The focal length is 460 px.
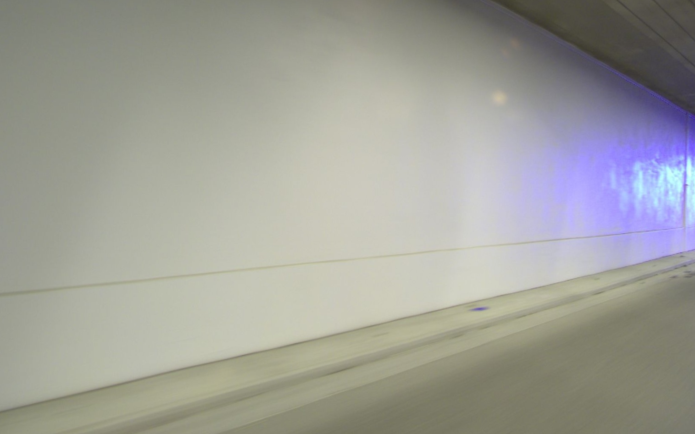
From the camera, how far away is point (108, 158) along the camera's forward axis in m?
3.50

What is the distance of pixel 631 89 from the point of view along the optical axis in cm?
1027

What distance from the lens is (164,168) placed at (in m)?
3.76

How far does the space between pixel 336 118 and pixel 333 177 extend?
0.61 m

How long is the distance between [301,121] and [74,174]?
2.05 m

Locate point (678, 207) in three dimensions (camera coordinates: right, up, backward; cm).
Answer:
(976, 26, -1312)

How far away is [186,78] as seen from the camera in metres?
3.86

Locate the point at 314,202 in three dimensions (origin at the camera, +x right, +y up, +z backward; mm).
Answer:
(-340, 142, -4724)

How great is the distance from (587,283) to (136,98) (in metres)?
7.53

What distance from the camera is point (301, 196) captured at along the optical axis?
4611 mm

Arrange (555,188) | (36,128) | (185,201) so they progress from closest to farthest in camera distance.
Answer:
(36,128) → (185,201) → (555,188)

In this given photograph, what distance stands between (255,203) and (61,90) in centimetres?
172

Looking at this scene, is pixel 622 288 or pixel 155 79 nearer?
pixel 155 79

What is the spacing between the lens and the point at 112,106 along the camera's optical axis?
11.5ft

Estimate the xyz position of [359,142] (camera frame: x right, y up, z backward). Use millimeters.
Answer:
(139, 805, -5100)

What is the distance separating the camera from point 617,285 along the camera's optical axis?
8270 mm

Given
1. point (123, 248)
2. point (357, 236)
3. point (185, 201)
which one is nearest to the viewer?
point (123, 248)

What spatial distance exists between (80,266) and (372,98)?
3.27 m

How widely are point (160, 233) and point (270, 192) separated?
1053 millimetres

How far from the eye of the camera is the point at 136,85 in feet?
11.9

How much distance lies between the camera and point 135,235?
3.65m

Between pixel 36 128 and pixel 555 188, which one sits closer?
pixel 36 128

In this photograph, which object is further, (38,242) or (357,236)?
(357,236)
